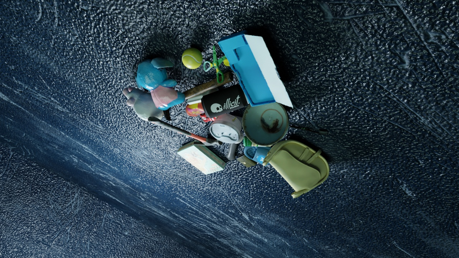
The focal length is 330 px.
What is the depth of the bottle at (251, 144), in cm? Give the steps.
Edge pixels: (243, 136), (270, 146)
Physical size ≈ 11.0 cm
Size in pixels = √((270 − 243)² + (146 − 136)²) = 29 px
Depth = focal length × physical size / size in pixels = 330 × 11.0 / 29 = 125.2 cm
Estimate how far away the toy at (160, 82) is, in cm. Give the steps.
Edge pixels: (147, 59), (165, 110)
Physical size ≈ 19.0 cm
Size in pixels = √((165 − 147)² + (110 − 59)²) = 54 px
Depth = focal length × physical size / size in pixels = 330 × 19.0 / 54 = 116.1 cm
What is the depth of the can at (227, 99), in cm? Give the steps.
Edge pixels: (203, 108), (244, 94)
Physical size ≈ 14.5 cm
Size in pixels = √((244 − 203)² + (108 − 94)²) = 43 px
Depth = focal length × physical size / size in pixels = 330 × 14.5 / 43 = 111.3 cm
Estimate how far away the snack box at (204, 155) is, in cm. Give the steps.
Edge pixels: (184, 145), (219, 170)
Physical size ≈ 20.5 cm
Size in pixels = √((219 − 184)² + (170 − 145)²) = 43 px
Depth = focal length × physical size / size in pixels = 330 × 20.5 / 43 = 157.3 cm
